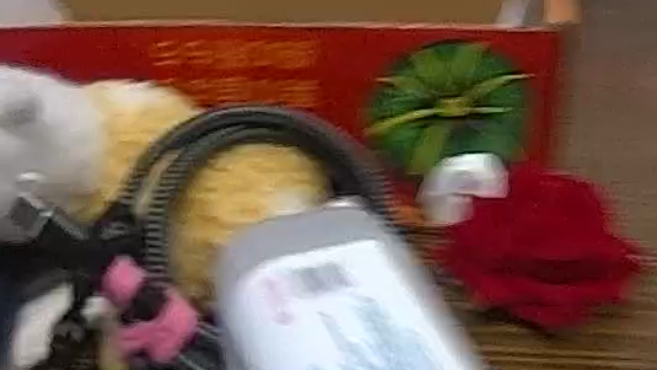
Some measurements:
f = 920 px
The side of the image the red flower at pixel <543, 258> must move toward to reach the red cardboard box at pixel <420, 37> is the left.
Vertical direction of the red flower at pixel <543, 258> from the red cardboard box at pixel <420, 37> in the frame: down
